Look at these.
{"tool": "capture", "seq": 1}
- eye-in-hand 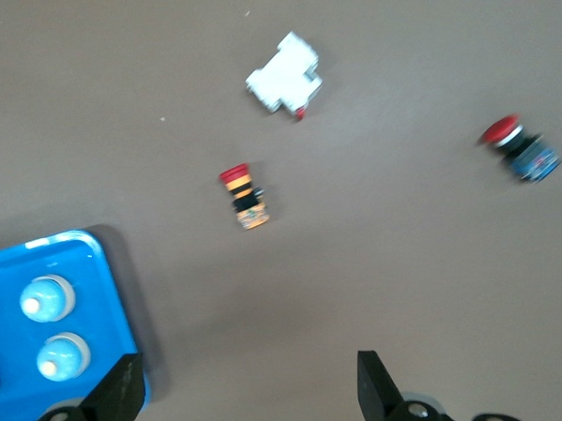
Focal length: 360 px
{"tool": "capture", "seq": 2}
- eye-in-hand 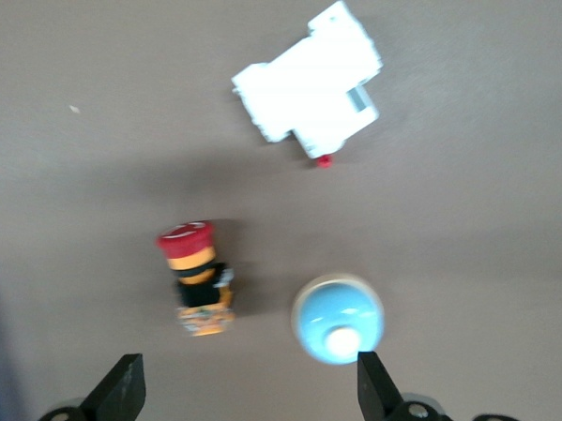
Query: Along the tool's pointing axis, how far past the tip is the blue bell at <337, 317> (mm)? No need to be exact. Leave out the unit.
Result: 78
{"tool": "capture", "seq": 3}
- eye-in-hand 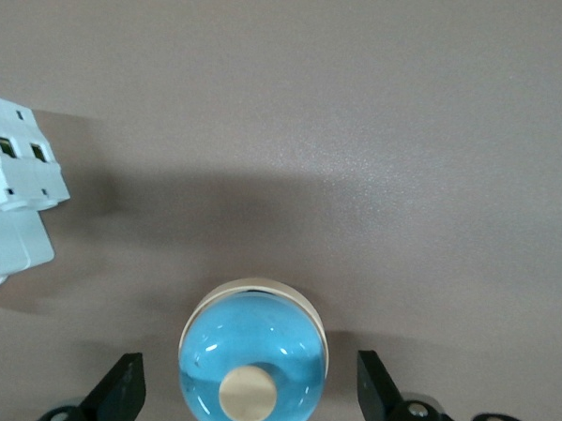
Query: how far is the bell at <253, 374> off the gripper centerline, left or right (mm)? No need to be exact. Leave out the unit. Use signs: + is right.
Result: 3
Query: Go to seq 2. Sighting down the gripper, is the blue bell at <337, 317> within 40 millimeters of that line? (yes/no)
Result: no
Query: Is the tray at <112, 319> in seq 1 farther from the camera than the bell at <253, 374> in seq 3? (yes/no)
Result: yes
